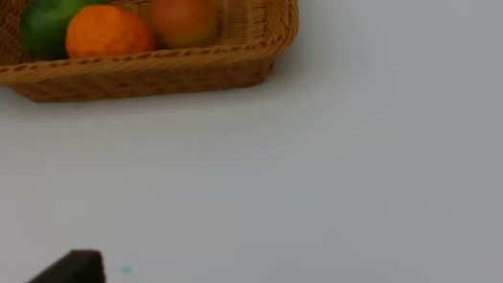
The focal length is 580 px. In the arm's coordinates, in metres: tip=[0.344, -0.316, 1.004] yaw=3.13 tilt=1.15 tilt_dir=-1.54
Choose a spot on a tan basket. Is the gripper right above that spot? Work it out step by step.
Tan basket: pixel (147, 76)
Where the gripper would land: below the picture
Gap right in the picture ≈ -0.142 m
Gap up in the picture ≈ 0.316 m
Picture right, in the arm's axes = (cos(yaw), sin(yaw)) = (cos(3.13), sin(3.13)) = (-1.000, 0.012)
Picture up, in the arm's axes = (-sin(yaw), cos(yaw)) = (-0.012, -1.000)
Move = gap right × picture right + gap up × picture up = -0.142 × (-1.000, 0.012) + 0.316 × (-0.012, -1.000) = (0.138, -0.318) m
Goal = tip + move = (0.344, -0.316) + (0.138, -0.318) = (0.482, -0.634) m
Distance to move = √(0.138² + (-0.318)²) = 0.347 m
Lined up (within 0.02 m)? 0.347 ≥ 0.02, so no
